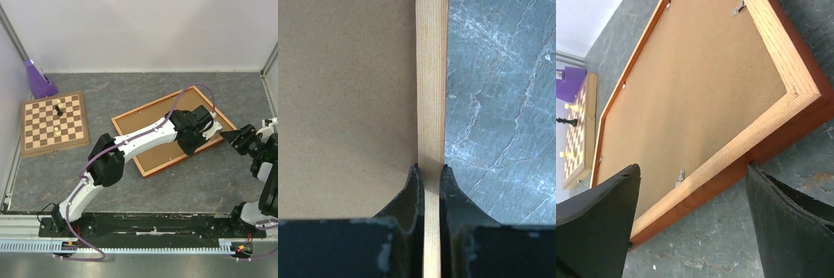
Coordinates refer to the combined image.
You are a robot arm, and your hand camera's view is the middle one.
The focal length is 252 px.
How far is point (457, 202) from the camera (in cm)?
9.1
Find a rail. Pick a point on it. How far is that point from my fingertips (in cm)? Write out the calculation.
Where the fingertips would meet: at (433, 171), depth ≈ 14.9 cm
Rail: at (430, 87), depth ≈ 11.9 cm
Ahead = object depth - fingertip depth = 11.9 - 14.9 = -3.0 cm
Right of the fingertips ≈ -0.1 cm
Down from the fingertips ≈ -4.3 cm
Total distance = √(ahead² + right² + down²) = √((-3.0)² + (-0.1)² + (-4.3)²) = 5.2 cm
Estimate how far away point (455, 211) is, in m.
0.08
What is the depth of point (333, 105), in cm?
15.1
